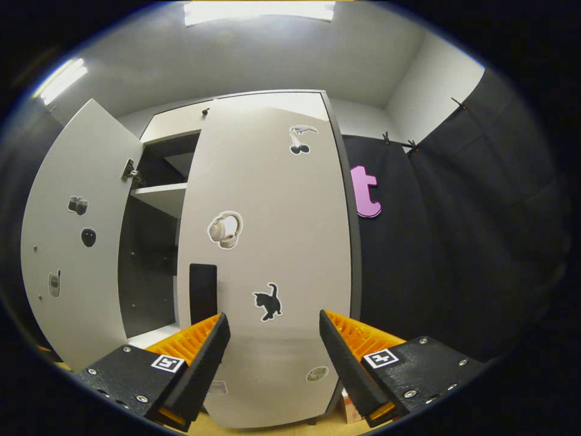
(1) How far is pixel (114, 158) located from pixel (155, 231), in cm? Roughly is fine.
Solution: 28 cm.
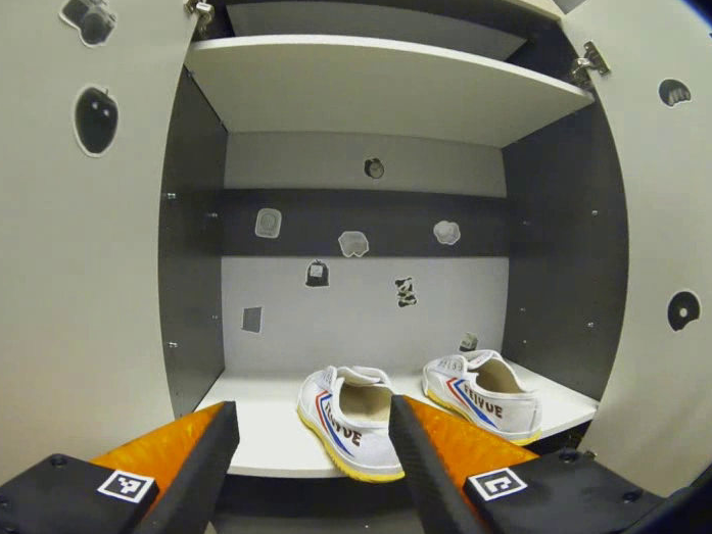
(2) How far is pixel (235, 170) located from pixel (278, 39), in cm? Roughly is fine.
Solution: 28 cm.
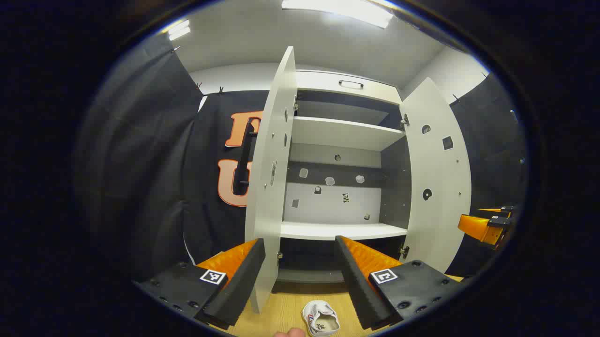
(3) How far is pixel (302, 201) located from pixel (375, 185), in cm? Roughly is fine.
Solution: 42 cm.
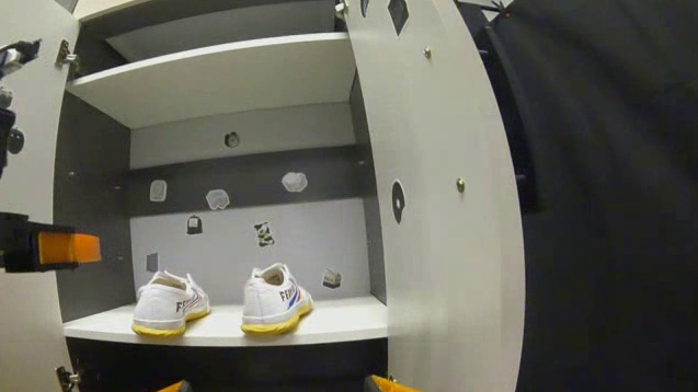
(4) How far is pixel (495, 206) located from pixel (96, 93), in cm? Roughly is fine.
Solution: 63 cm.
